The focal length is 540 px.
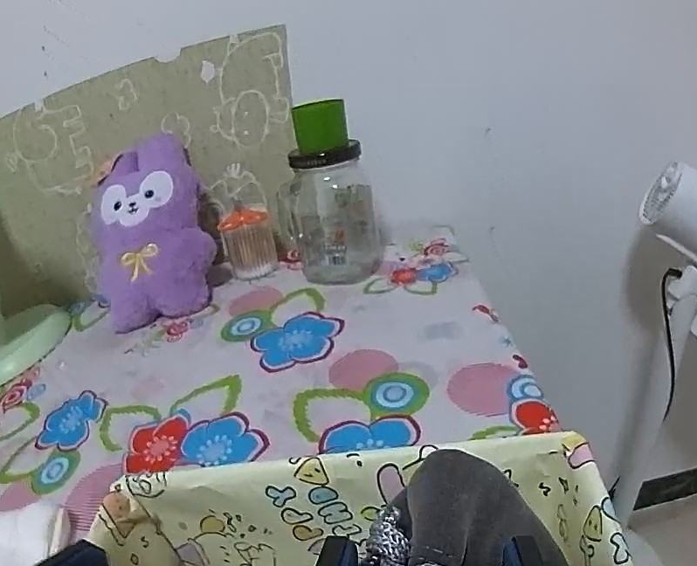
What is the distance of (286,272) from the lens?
0.617m

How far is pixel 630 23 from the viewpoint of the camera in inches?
22.66

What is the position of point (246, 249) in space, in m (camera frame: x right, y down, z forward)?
(-0.114, -0.041, 0.602)

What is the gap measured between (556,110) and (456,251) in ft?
0.790

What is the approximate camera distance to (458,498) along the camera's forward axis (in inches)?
4.40

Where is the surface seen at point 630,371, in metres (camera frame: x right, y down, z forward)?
(0.469, 0.132, 0.804)

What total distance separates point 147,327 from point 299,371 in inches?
8.91

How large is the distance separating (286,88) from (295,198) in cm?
16.8

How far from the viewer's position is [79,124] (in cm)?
60.5

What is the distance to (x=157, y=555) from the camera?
0.201m

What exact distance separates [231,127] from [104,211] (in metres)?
0.177

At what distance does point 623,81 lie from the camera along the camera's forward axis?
2.002 ft

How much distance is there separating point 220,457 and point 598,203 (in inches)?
23.27

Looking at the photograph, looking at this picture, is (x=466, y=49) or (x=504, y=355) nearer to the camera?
(x=504, y=355)

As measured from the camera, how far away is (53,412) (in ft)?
1.474

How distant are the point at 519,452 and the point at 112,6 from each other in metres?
0.654

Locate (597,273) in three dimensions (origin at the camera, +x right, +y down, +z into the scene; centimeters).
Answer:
(35.8, -2.6, 72.7)

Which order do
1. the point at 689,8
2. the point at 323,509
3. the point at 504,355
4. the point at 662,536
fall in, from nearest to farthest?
the point at 323,509 < the point at 504,355 < the point at 689,8 < the point at 662,536

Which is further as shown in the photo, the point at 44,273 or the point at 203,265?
the point at 44,273

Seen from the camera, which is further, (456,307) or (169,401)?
(456,307)

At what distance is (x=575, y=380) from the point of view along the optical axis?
80.4cm

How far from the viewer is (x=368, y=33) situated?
590 mm

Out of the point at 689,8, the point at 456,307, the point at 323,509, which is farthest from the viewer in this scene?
the point at 689,8
